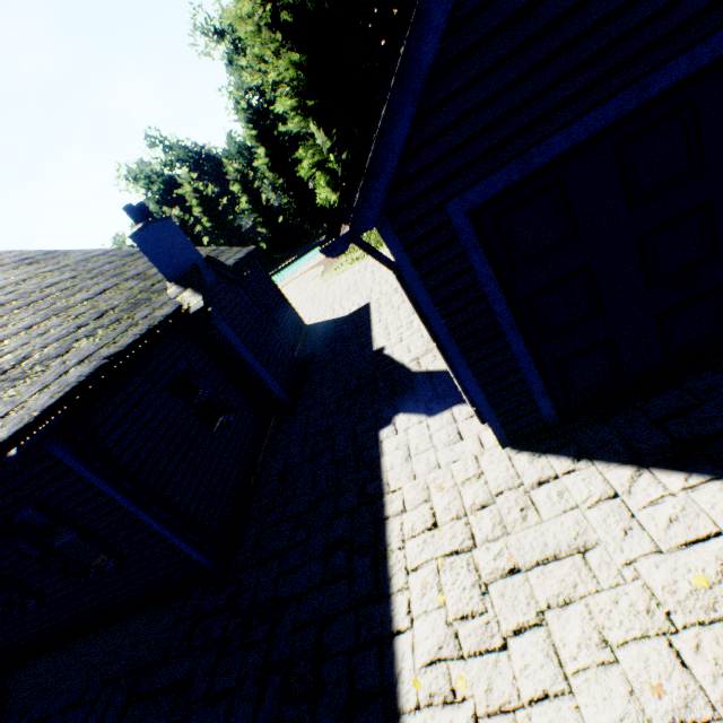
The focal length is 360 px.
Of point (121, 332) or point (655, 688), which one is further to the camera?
point (121, 332)

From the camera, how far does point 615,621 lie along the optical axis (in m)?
2.79

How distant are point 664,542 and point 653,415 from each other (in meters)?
1.44

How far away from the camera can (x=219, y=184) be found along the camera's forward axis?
198 feet

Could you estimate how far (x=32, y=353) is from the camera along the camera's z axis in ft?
18.0

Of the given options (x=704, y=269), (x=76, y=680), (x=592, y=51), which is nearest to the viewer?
(x=592, y=51)

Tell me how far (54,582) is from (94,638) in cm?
125

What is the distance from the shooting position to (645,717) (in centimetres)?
236

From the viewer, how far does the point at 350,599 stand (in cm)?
416

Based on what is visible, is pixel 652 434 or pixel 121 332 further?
pixel 121 332

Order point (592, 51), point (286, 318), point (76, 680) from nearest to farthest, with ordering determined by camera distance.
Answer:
point (592, 51) < point (76, 680) < point (286, 318)

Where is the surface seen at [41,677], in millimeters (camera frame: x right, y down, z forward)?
(-5496, 5418, 6203)

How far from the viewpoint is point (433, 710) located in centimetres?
298

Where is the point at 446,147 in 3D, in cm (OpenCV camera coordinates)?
(72, -182, 307)

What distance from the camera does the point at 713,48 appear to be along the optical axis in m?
2.77

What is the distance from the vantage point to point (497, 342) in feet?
12.9

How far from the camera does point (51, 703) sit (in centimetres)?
557

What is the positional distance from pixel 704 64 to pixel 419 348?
18.6ft

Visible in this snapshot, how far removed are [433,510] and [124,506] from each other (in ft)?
14.1

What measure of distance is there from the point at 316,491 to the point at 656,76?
625 cm

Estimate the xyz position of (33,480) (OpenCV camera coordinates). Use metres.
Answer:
(-4.43, 1.61, 4.88)

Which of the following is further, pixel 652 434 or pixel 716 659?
pixel 652 434

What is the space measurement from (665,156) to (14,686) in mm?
12096
